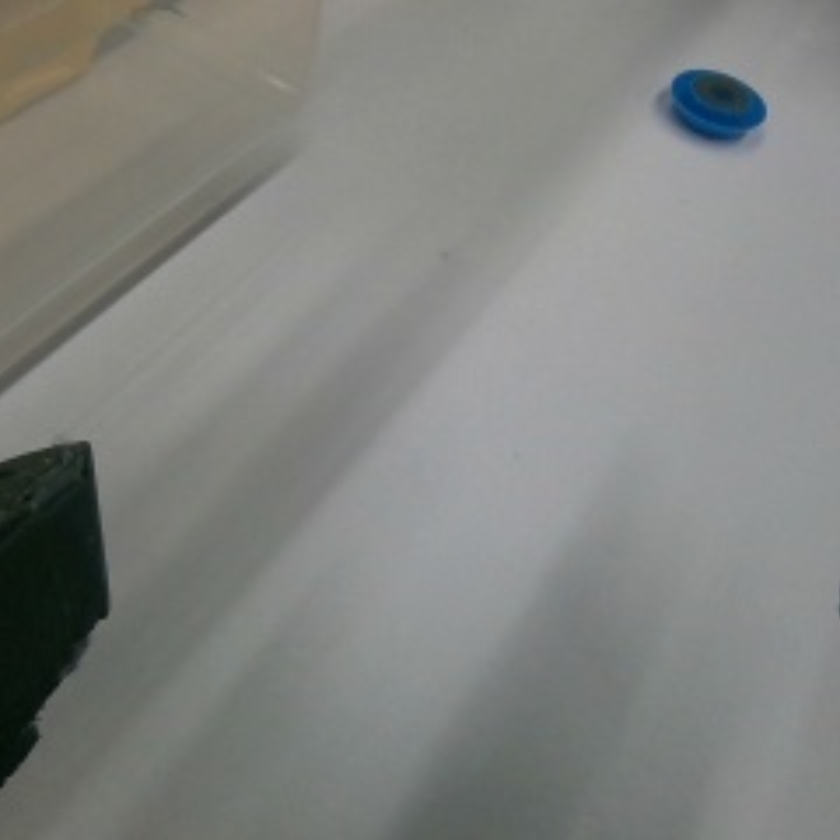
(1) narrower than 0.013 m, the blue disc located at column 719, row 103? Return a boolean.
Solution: false
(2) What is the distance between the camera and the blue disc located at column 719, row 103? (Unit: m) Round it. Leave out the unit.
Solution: 0.22
